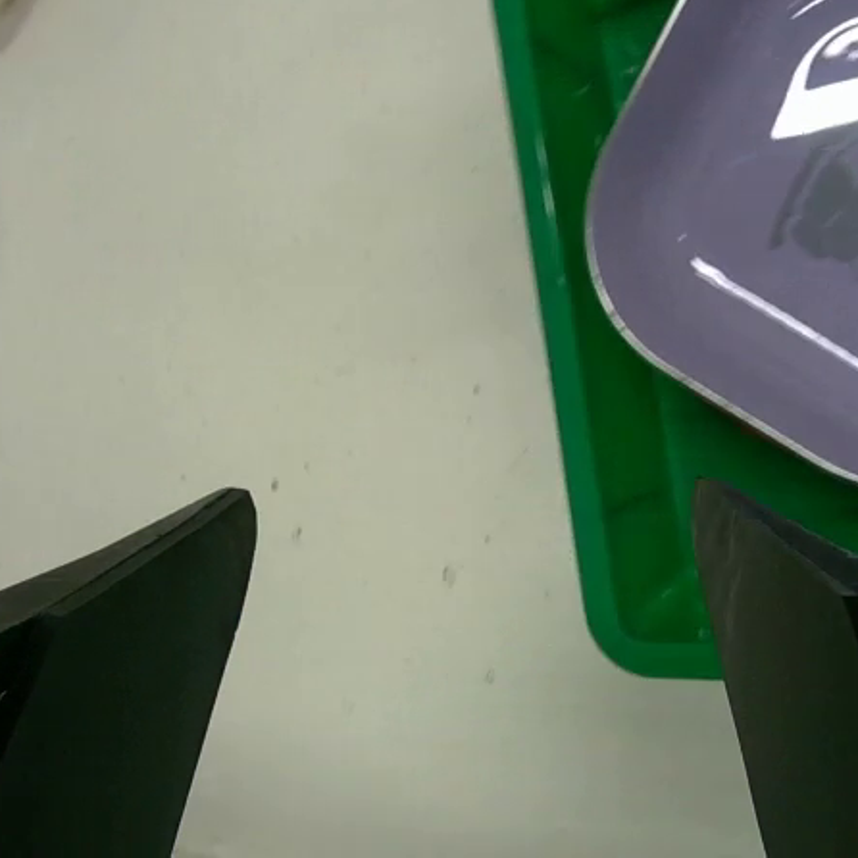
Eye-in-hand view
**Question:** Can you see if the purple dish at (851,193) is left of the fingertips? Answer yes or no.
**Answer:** No

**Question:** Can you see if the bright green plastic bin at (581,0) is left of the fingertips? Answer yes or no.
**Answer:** No

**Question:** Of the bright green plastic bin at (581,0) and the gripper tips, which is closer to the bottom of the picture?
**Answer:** The gripper tips

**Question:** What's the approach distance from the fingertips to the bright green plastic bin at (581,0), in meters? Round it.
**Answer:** 0.20 meters

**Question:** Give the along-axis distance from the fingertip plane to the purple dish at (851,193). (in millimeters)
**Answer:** 101 millimeters

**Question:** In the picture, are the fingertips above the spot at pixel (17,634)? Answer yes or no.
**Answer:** Yes

